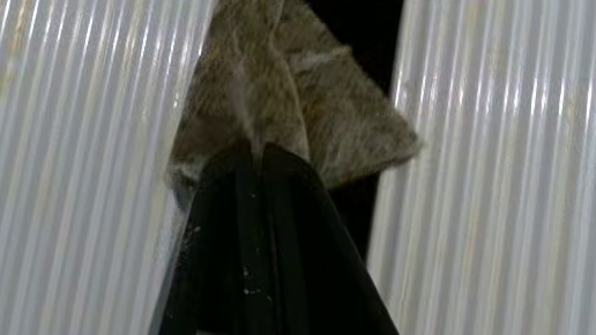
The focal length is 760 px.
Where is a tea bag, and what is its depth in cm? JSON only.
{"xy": [278, 76], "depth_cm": 13.0}
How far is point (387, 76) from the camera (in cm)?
14.4
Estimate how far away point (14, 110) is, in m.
0.138
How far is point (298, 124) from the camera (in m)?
0.128
